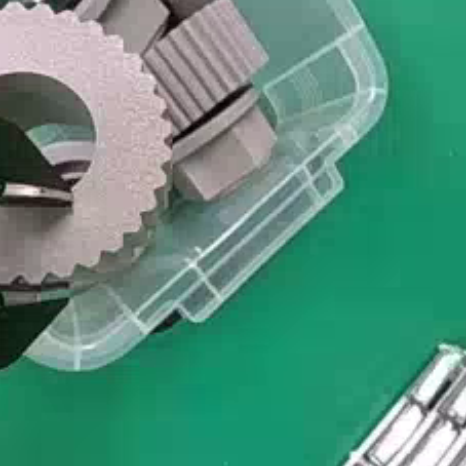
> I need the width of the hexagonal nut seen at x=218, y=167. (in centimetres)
about 3.4 centimetres
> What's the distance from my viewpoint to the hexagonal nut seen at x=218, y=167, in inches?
about 12.1 inches
